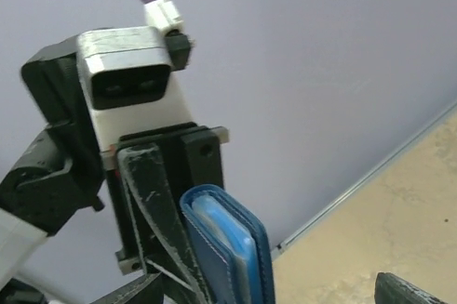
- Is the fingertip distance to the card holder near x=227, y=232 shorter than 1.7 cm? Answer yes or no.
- no
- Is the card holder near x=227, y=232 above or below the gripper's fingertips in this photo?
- above
